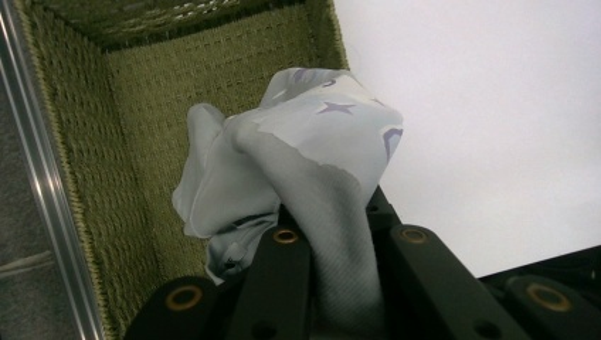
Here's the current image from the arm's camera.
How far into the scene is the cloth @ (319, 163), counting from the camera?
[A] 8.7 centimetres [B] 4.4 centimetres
[A]
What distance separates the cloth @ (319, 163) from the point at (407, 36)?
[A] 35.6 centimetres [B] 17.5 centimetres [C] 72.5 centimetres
[A]
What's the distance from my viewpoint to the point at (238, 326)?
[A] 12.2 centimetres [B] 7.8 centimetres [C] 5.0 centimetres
[C]
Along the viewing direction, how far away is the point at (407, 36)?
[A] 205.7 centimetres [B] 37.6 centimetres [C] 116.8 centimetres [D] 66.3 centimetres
[B]
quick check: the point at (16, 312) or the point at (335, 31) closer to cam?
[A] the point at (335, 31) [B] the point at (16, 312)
[A]
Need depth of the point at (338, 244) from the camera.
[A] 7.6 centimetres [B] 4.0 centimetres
[A]
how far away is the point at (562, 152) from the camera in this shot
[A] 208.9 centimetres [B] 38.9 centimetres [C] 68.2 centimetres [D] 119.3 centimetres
[B]
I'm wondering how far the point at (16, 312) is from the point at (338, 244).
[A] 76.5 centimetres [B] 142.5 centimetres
[B]
